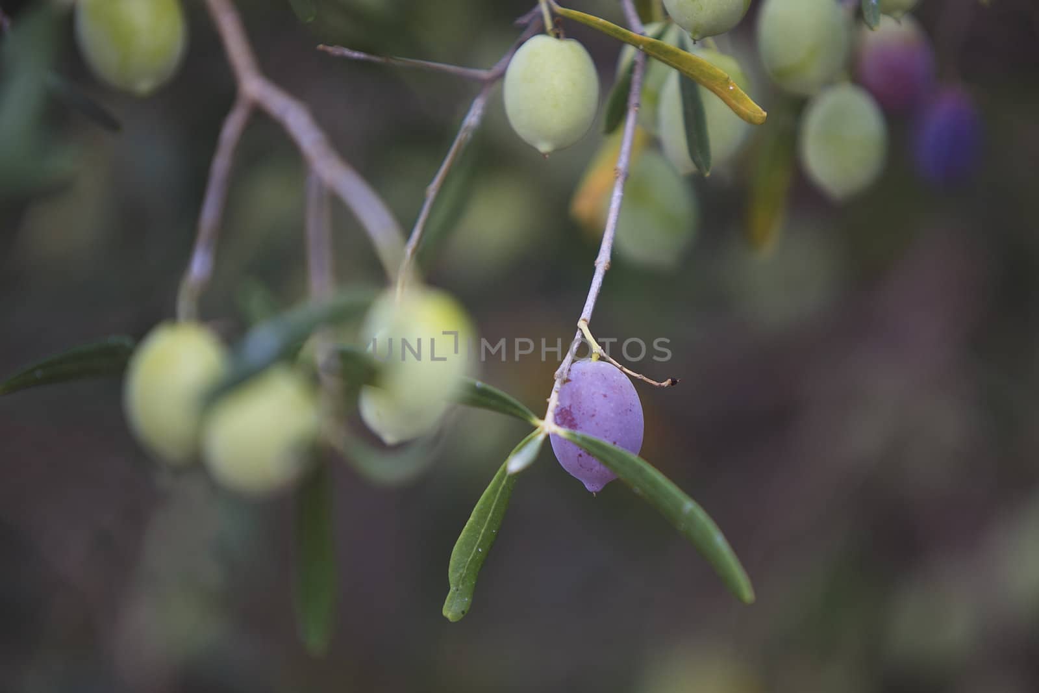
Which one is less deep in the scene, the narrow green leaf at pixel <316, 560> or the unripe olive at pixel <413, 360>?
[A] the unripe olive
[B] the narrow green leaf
[A]
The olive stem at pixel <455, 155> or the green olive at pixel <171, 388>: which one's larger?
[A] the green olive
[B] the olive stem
[B]
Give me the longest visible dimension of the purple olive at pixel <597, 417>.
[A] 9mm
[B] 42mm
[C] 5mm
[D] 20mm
[D]
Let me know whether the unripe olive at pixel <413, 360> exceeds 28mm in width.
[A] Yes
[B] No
[B]
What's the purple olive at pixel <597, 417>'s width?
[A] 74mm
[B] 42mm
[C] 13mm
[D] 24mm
[C]
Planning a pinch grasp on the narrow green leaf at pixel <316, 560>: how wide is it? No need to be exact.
7mm
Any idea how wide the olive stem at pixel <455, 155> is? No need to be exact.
2mm
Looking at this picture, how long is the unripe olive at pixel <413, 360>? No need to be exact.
22mm
